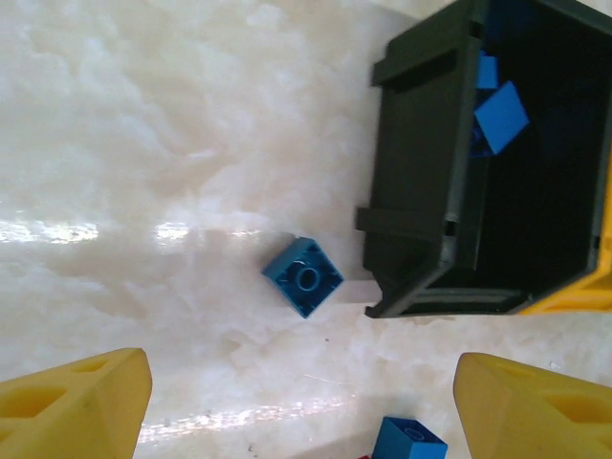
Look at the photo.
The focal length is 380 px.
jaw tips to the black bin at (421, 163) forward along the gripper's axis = 11.9 centimeters
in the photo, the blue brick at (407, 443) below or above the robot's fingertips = Below
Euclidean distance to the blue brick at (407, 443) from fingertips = 19.0 centimeters
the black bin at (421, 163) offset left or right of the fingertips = 6.0 centimeters right
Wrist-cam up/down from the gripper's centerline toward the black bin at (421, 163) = Up
